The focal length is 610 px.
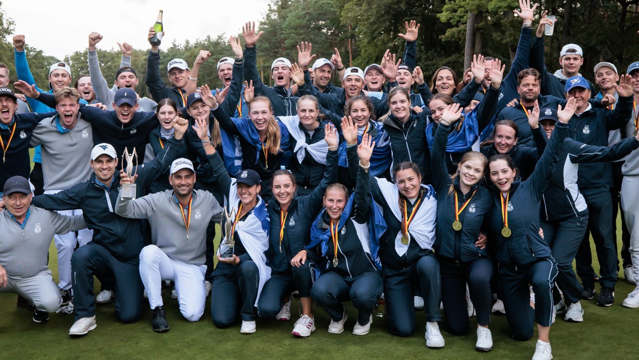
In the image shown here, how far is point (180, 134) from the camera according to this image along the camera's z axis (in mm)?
5771

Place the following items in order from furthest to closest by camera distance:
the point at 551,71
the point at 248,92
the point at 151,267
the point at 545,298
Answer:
the point at 551,71
the point at 248,92
the point at 151,267
the point at 545,298

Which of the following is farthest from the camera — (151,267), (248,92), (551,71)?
(551,71)

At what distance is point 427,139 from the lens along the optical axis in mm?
5714

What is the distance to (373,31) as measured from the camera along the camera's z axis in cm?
3005

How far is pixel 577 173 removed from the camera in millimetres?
5606

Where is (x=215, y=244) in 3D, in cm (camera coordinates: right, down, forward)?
(-144, 89, 838)

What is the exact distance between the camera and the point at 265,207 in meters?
5.70

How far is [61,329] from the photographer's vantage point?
527 cm

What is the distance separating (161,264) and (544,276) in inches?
129

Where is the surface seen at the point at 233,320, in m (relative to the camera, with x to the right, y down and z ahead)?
(-0.76, 1.24, 5.39)

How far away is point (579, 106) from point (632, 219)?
46.2 inches

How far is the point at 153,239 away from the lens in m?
5.78

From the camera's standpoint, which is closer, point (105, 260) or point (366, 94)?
point (105, 260)

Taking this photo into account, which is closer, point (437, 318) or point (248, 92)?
point (437, 318)

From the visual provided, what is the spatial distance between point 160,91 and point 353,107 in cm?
264

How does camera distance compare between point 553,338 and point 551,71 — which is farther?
point 551,71

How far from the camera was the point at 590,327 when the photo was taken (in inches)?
201

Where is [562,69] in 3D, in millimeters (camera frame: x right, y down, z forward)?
(2706, -1230, 6723)

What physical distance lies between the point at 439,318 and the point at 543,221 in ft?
4.60

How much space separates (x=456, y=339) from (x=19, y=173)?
429cm

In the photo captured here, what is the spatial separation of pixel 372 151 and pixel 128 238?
242 cm

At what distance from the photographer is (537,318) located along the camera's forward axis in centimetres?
454
